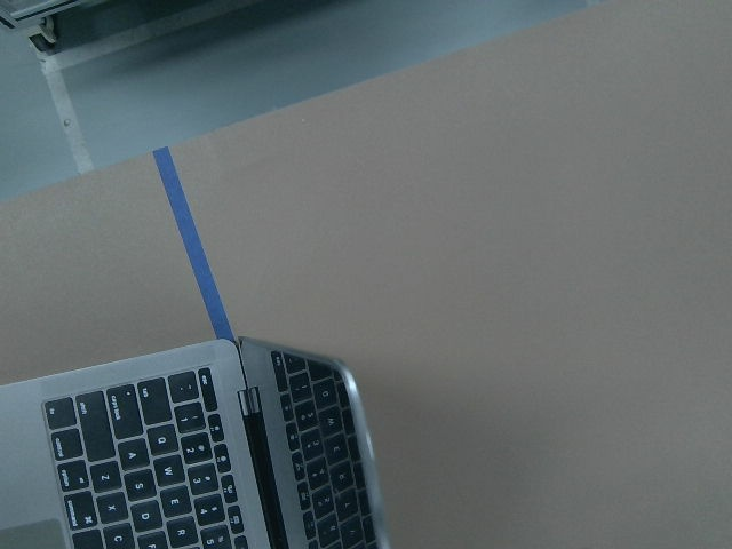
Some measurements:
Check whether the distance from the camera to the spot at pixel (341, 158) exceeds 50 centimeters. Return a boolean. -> false
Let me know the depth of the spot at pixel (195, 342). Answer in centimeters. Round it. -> It's roughly 34 centimeters from the lens.
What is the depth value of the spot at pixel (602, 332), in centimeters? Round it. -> Looks like 35 centimeters.
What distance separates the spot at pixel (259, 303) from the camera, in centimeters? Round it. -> I'd say 34 centimeters.
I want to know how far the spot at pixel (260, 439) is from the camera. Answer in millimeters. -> Roughly 336 millimeters.
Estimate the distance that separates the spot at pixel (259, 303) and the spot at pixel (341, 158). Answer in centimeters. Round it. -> Best guess: 11 centimeters.
